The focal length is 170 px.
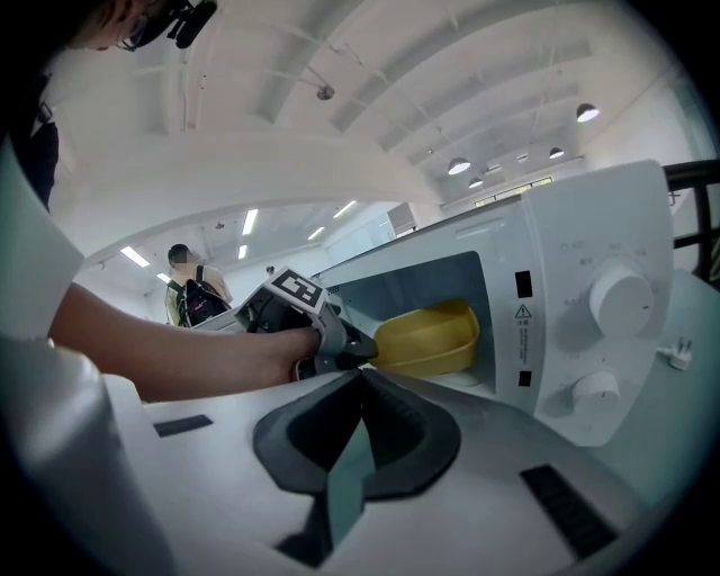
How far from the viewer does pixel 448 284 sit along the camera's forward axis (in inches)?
15.56

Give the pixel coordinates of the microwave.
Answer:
(585,269)

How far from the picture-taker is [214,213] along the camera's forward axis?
148.9cm

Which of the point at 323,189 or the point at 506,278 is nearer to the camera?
the point at 506,278

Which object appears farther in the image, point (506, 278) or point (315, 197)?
point (315, 197)

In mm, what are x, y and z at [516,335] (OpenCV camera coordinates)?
(139, 46, 119)

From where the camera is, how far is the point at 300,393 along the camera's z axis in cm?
7.1

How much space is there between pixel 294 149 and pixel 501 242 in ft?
10.340

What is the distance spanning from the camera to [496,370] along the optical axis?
0.466ft

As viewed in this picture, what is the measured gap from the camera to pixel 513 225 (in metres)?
0.097

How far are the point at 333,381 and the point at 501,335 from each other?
0.503 ft

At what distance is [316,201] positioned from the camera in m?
2.485

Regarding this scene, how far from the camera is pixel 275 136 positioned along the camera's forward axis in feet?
6.324

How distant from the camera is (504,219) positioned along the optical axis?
10.0 cm

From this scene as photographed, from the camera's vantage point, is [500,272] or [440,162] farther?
[440,162]

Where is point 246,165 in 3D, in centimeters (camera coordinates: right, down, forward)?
(-149.8, -154.5, 167.3)

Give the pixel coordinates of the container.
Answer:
[433, 336]

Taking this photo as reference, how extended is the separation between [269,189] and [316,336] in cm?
243.7

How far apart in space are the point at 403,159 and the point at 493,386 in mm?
5510
